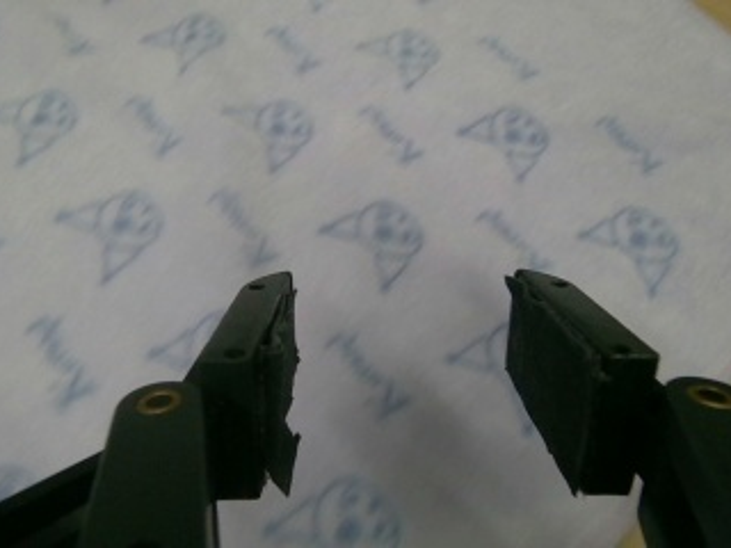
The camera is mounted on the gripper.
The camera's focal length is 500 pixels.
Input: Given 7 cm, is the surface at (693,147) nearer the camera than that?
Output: nope
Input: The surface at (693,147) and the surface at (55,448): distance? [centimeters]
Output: Straight line: 22.1 cm.
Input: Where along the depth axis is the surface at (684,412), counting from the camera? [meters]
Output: Somewhere near 0.065 m.
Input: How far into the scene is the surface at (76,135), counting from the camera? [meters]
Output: About 0.164 m from the camera.
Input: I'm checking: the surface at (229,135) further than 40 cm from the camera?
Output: nope
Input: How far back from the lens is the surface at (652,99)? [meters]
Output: Its depth is about 0.186 m.
